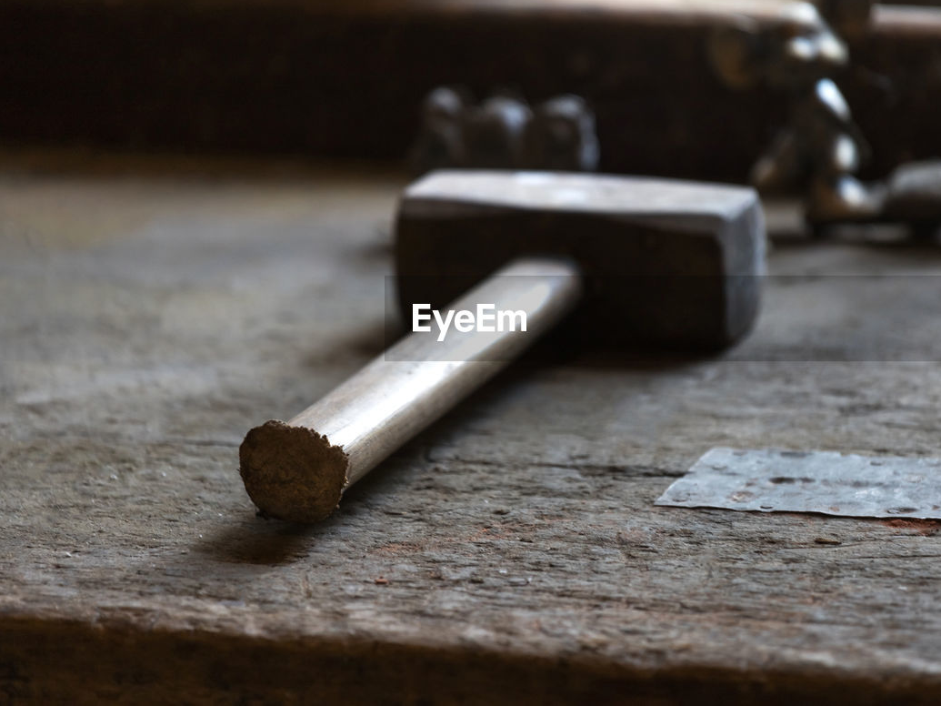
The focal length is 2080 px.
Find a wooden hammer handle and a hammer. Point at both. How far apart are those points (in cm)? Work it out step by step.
Wooden hammer handle: pixel (399, 394), depth ≈ 57.0 cm
Hammer: pixel (534, 283), depth ≈ 66.6 cm
Offset across the image ≈ 4.8 cm
Depth offset = 66.6 - 57.0 = 9.6 cm
Distance = sqrt(offset across the image^2 + depth offset^2) = sqrt(4.8^2 + 9.6^2) = 10.7 cm
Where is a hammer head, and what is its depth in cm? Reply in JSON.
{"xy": [609, 237], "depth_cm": 68.6}
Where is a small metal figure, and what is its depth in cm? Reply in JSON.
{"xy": [845, 148], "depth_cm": 83.0}
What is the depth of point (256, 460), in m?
0.541
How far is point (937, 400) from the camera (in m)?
0.631
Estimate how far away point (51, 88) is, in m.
1.057
